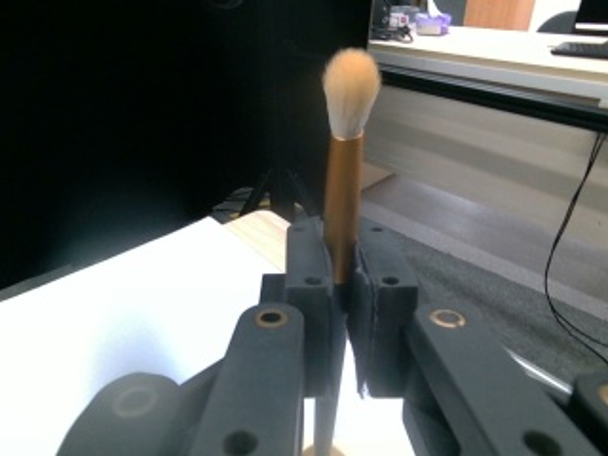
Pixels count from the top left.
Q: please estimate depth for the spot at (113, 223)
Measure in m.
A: ~0.86m
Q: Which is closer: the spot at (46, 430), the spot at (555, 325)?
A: The spot at (46, 430)
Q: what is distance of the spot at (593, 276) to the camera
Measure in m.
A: ~1.46m
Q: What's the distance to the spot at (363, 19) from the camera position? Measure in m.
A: ~1.21m
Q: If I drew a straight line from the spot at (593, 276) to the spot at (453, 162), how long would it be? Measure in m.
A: ~0.64m
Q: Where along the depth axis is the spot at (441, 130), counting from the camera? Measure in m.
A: ~1.45m
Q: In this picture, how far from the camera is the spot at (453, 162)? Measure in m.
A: ~1.46m
